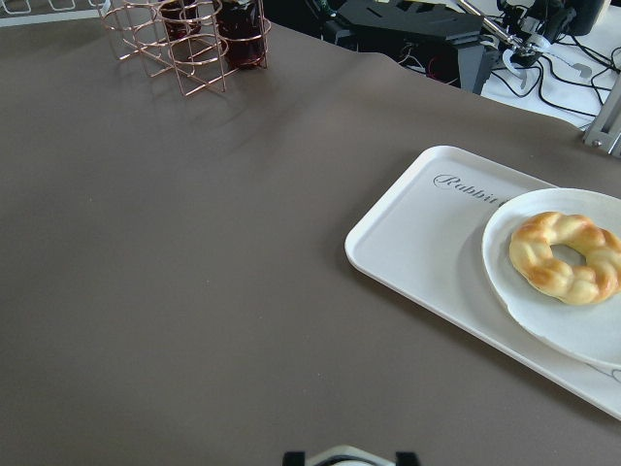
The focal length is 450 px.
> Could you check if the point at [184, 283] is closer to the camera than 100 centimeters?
Yes.
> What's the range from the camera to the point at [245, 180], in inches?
I'd estimate 21 inches.
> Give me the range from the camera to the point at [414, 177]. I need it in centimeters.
I'd estimate 53 centimeters.
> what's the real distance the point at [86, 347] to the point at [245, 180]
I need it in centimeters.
They're about 25 centimeters apart.
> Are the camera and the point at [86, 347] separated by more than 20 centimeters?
Yes.
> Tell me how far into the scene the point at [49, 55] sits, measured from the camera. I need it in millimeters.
The camera is 767 millimeters from the point at [49, 55].
